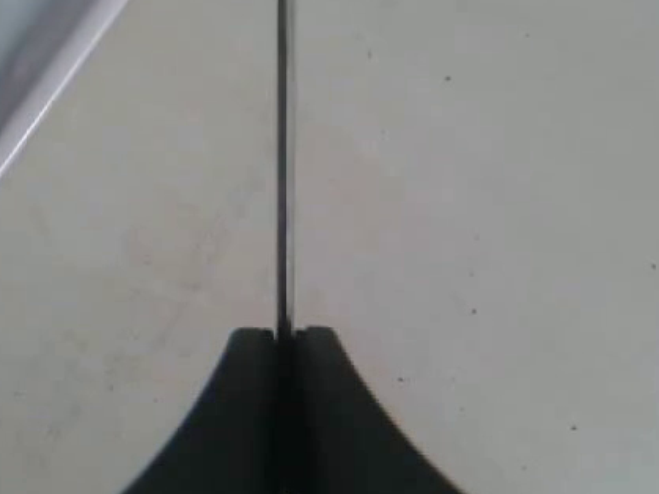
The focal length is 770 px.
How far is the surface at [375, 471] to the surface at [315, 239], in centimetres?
13.9
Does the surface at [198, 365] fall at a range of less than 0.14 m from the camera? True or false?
False
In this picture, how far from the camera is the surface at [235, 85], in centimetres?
21.3
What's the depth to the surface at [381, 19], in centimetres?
21.7
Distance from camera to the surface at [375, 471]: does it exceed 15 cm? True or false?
False
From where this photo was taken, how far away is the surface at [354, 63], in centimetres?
21.7
